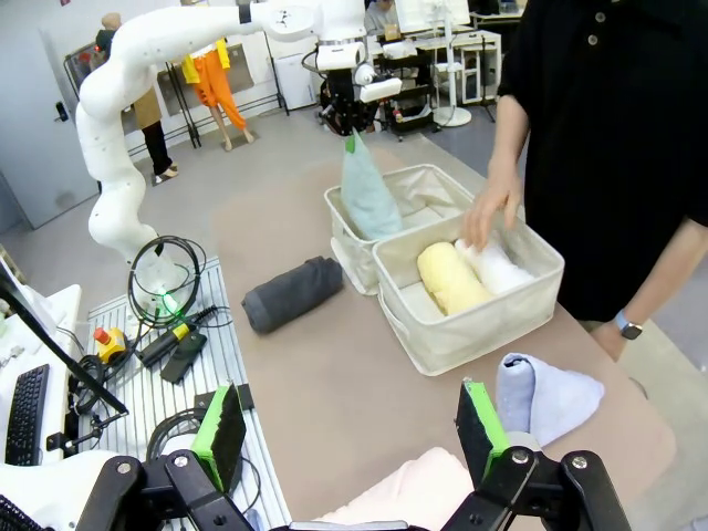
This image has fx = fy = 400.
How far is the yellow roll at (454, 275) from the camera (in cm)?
74.0
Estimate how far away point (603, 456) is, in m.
0.490
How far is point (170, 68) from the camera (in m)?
3.428
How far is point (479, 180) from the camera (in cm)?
263.3
